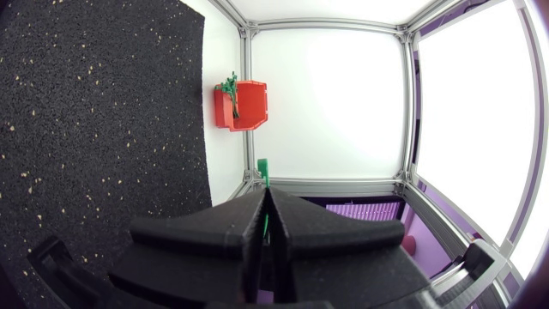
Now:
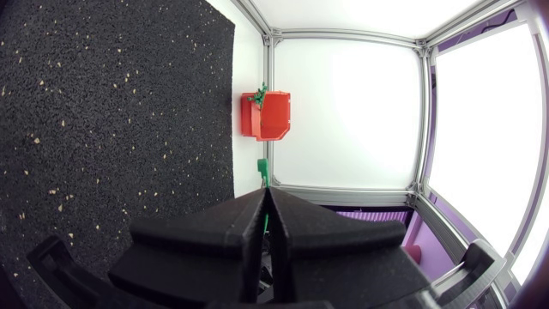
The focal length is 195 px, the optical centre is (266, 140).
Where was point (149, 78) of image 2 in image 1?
[112, 70]
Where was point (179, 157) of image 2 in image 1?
[144, 146]
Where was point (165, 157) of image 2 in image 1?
[128, 145]
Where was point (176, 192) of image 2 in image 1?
[141, 181]
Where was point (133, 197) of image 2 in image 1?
[96, 184]
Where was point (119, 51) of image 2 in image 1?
[83, 46]
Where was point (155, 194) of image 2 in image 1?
[119, 182]
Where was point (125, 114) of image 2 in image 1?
[88, 104]
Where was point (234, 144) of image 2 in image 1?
[207, 135]
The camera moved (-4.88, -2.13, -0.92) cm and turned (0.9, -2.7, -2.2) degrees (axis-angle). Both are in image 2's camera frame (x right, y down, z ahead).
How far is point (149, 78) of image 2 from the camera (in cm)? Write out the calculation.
Match in image 1: (112, 70)
Lens distortion: too large to triangulate
Estimated depth ≈ 22.4 cm
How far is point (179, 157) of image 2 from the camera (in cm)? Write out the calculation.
Match in image 1: (144, 146)
Lens distortion: too large to triangulate
Estimated depth ≈ 30.4 cm
